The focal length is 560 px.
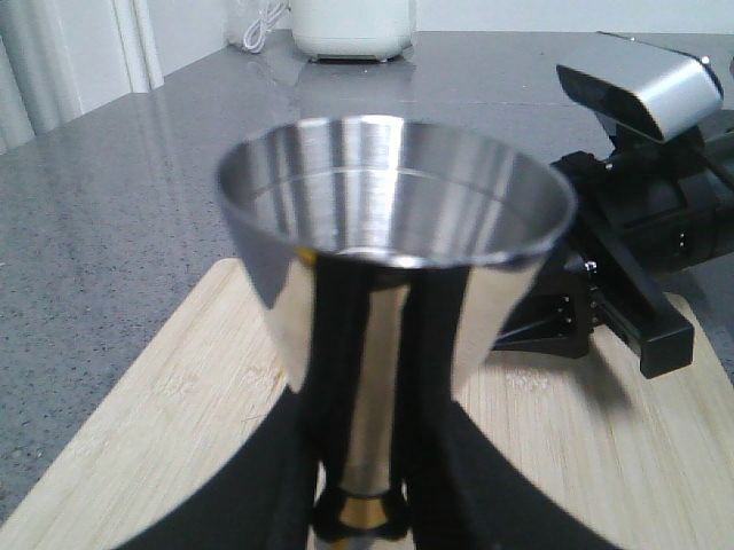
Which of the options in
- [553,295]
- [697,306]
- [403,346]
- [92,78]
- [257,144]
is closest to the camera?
[403,346]

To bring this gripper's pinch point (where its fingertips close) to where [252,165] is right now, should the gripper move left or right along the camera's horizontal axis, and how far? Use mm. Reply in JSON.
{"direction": "left", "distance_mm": 17}

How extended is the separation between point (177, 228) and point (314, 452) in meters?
0.379

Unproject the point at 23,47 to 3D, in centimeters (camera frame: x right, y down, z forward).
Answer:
(-37.3, -22.2, 61.8)

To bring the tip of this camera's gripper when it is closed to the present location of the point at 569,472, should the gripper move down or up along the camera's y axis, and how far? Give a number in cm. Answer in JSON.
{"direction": "down", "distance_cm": 5.1}

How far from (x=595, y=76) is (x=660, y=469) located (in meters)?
0.157

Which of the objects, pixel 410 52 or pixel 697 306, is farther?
pixel 410 52

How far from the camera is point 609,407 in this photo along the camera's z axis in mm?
245

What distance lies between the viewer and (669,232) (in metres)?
0.253

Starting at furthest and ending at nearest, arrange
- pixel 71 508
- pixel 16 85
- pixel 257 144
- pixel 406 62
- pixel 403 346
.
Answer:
1. pixel 406 62
2. pixel 16 85
3. pixel 71 508
4. pixel 257 144
5. pixel 403 346

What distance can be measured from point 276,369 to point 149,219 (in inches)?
9.41

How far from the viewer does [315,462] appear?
0.296 ft

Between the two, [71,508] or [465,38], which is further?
[465,38]

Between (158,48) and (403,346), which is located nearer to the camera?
(403,346)

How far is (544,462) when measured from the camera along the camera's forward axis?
8.68 inches

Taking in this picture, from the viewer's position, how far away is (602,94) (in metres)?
0.238

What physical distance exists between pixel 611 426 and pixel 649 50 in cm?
15.2

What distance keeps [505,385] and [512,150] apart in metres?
0.189

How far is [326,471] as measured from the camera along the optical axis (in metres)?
0.093

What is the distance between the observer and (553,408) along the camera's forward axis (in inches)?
9.65

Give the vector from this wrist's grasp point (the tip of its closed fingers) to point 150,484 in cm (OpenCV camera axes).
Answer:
(-8.1, 5.5, 9.9)

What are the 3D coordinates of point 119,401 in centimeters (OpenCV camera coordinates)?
(-11.0, 6.6, 25.3)

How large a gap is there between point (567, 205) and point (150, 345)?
10.11 inches

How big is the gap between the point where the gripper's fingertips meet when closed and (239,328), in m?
0.195

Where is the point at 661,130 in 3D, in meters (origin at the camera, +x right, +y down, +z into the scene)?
(0.111, -0.046, 0.217)

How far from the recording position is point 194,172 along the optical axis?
0.543m

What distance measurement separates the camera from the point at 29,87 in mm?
636
